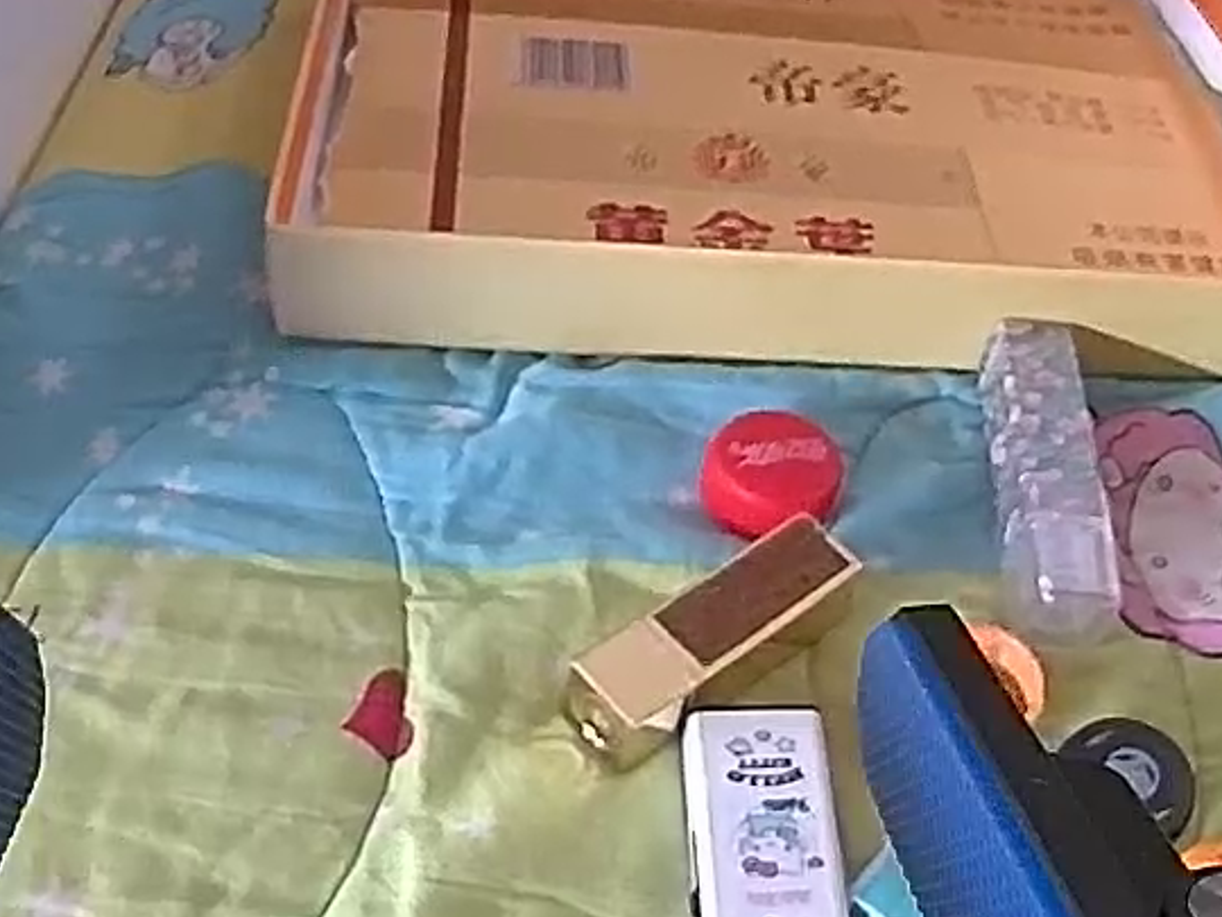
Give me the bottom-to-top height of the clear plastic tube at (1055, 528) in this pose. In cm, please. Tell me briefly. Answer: It's 2 cm tall.
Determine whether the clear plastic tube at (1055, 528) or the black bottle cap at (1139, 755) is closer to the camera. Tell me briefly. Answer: Pretty sure it's the black bottle cap.
